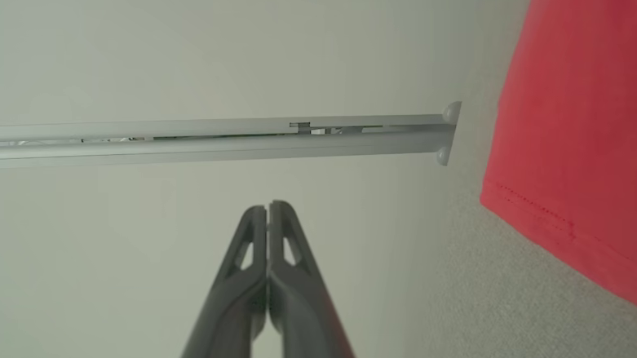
- pixel <143, 261> depth (m): 0.773
- viewer distance to pixel <36, 228> (m): 0.706
- distance from camera to pixel <329, 28> (m): 0.597
- pixel <522, 308>–pixel <143, 261> distance (m): 0.696
- excess range of pixel <361, 329> relative to pixel <522, 308> (m): 0.654
- spatial distance pixel <329, 28> to pixel <36, 228> (m): 0.648
